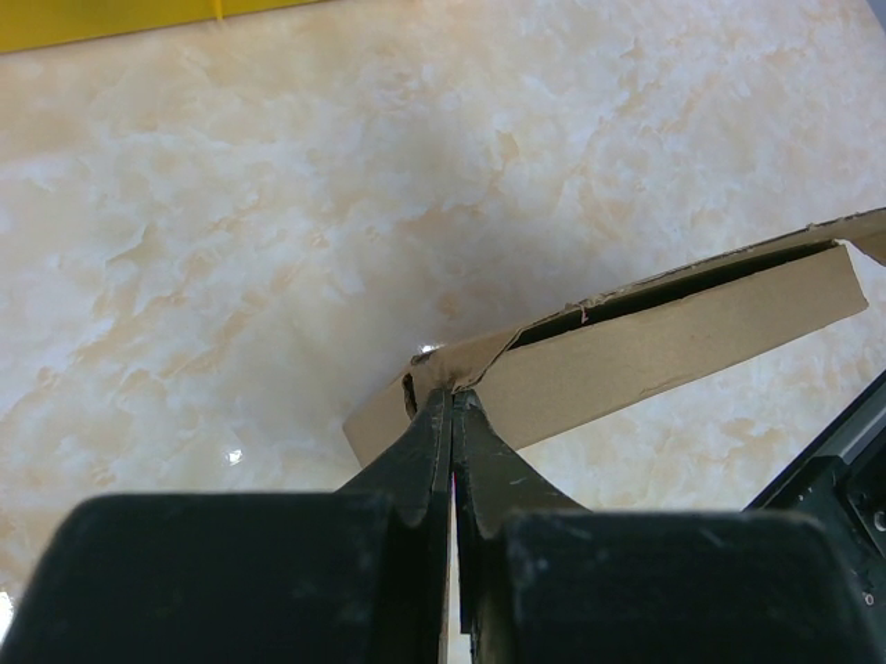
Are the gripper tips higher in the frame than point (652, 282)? no
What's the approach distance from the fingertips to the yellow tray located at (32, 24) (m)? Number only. 0.180
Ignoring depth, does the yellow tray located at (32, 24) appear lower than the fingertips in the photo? no
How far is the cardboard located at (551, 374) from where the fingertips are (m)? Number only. 0.034
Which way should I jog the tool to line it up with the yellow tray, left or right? left
